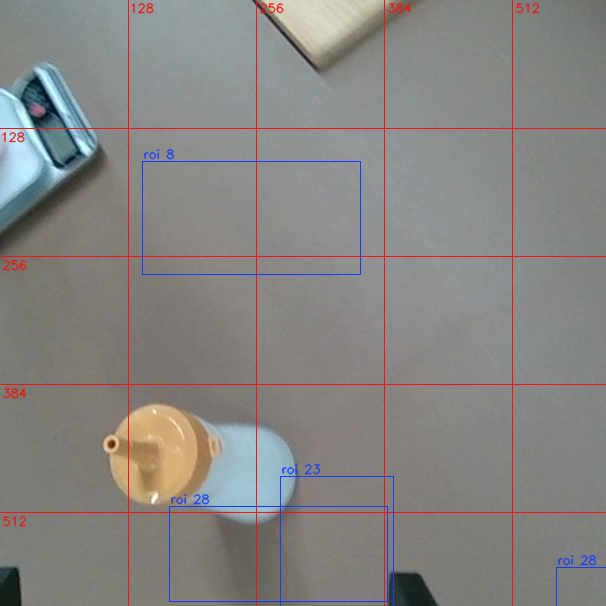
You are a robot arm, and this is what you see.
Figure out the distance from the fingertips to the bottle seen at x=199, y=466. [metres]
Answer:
0.164
